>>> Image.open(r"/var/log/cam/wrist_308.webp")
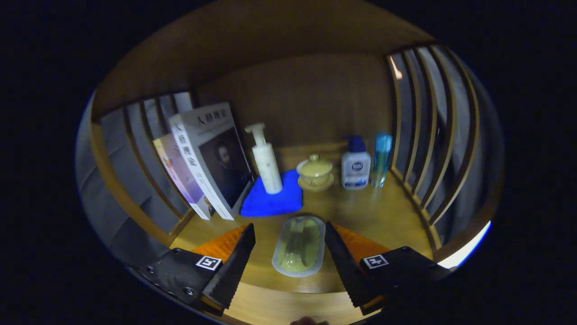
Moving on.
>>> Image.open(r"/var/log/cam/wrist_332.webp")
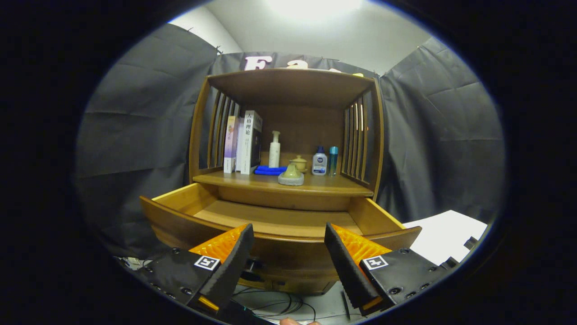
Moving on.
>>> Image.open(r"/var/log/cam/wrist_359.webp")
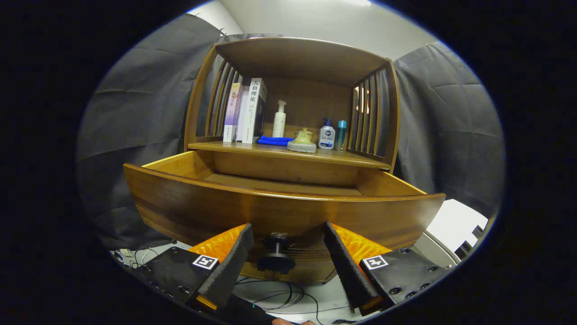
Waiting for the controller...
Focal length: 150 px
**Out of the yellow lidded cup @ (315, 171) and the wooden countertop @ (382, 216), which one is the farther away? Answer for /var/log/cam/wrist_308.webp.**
The yellow lidded cup

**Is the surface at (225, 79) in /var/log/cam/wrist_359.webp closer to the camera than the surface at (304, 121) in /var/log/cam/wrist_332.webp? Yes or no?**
Yes

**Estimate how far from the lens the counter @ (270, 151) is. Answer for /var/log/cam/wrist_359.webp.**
31.8 cm

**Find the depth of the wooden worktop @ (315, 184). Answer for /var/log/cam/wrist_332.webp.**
42.3 cm

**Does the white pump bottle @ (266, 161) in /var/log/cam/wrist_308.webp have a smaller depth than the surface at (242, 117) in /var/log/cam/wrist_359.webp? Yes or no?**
Yes

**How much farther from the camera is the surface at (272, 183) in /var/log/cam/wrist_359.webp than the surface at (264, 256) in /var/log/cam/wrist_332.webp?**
27.7 cm

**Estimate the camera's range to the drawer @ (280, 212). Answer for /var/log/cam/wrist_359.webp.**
12.8 cm

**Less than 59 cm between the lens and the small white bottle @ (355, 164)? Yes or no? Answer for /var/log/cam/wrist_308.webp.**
Yes

